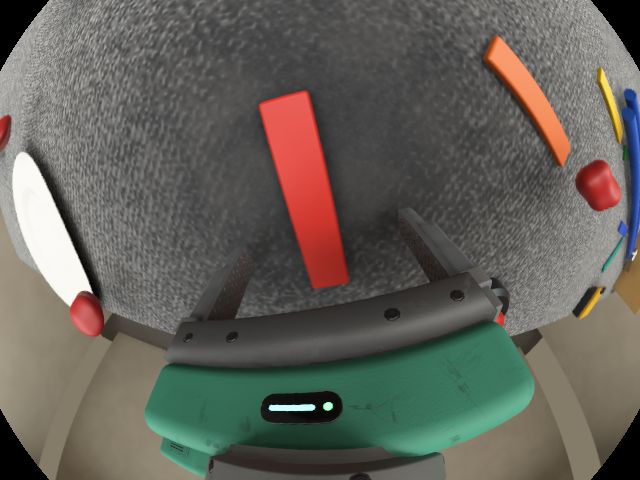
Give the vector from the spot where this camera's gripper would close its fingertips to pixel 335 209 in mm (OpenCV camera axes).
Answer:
(10, -22, 5)

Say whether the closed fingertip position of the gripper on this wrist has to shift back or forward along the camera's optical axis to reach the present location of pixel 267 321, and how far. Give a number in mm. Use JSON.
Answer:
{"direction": "back", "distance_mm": 87}

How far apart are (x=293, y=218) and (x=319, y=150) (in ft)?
0.164

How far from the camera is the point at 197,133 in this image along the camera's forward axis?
126 mm

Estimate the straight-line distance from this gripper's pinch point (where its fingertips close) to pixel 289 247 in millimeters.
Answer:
34

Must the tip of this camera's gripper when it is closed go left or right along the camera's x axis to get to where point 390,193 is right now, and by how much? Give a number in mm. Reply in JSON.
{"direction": "right", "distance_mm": 50}

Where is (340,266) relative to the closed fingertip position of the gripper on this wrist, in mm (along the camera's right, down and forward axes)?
(15, 21, 18)

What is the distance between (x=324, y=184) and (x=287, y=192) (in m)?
0.025

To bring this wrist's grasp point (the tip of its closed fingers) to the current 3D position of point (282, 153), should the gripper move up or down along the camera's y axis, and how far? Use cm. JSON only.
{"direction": "up", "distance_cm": 5.3}

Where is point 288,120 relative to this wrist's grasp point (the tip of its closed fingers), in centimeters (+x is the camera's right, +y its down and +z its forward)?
(-2.0, -7.1, -3.6)

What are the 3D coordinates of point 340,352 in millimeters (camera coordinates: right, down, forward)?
(5, 29, 50)

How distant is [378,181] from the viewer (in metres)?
0.147

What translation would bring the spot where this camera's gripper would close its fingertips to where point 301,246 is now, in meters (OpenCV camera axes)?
(-0.015, 0.005, 0.009)

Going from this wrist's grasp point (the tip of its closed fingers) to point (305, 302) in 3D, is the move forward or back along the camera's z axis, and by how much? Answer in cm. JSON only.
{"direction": "forward", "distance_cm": 5.3}

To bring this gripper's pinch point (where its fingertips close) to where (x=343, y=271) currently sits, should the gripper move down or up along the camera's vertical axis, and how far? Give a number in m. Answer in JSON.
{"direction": "down", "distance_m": 0.026}

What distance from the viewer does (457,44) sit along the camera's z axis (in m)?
0.089

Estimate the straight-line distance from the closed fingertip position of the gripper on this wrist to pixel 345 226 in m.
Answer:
0.024

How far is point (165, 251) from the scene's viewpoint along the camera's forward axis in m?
0.176

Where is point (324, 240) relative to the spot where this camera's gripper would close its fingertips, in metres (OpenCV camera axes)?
(0.002, 0.001, 0.006)

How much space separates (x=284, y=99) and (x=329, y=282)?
0.141 m
